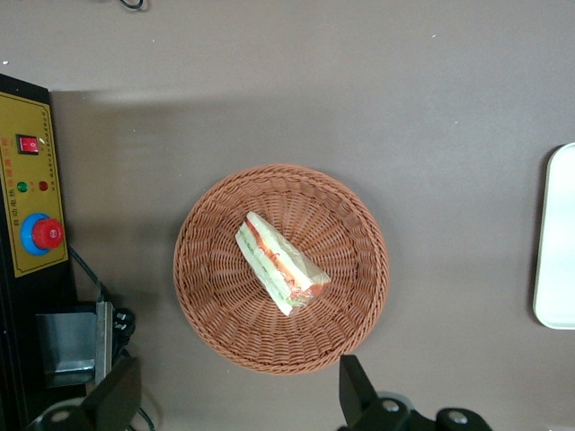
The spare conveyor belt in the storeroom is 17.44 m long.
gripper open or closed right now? It's open, with the two black fingers well apart.
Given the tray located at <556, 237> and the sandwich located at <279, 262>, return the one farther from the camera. the tray
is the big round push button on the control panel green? No, the big round push button is red.
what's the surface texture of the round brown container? It has a woven, wicker-like texture.
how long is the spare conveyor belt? 17.44 m
